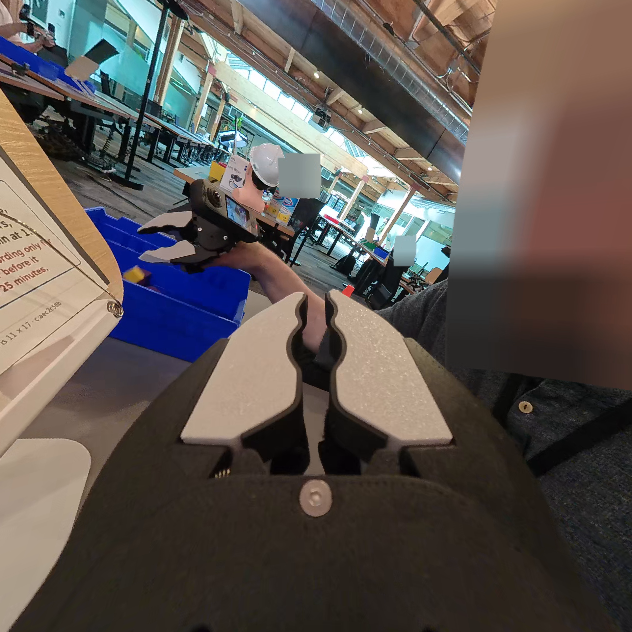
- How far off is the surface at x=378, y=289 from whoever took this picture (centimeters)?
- About 312.2 cm
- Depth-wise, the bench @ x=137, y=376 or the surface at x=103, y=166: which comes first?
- The bench @ x=137, y=376
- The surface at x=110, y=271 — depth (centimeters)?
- About 21.3 cm
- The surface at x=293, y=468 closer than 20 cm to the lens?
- No
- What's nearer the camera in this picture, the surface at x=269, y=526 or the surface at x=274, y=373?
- The surface at x=269, y=526
